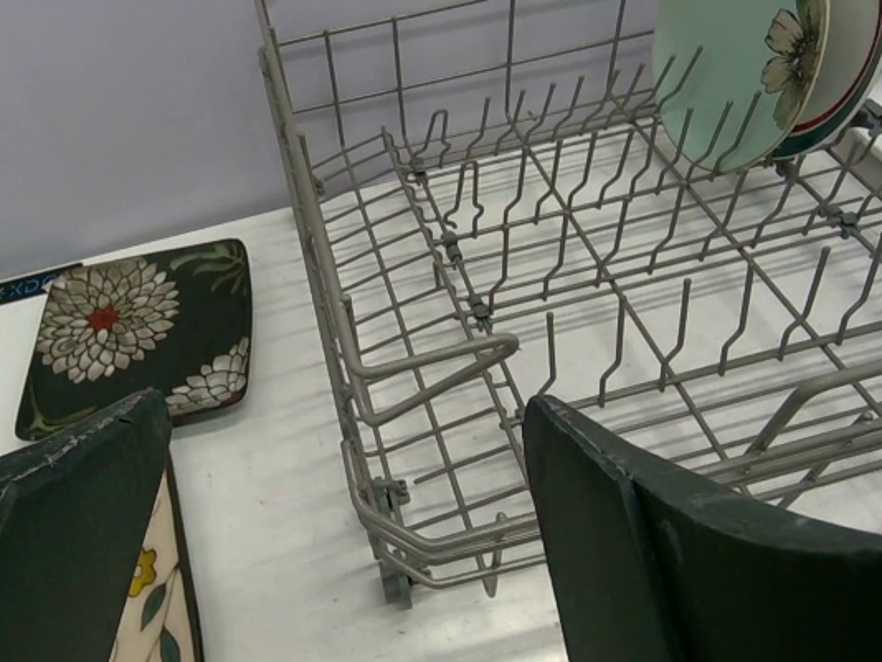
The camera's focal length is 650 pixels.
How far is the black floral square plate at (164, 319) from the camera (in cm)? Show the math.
Physical size ≈ 19.4 cm
Opposite edges: (35, 350), (250, 327)
Size in pixels = √((250 − 35)² + (350 − 327)²) = 216 px
Distance from the camera = focal length × physical size ÷ size in pixels = 650 × 19.4 ÷ 216 = 58.4 cm
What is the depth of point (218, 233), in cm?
65.7
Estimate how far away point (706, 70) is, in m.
0.555
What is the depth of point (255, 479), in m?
0.481
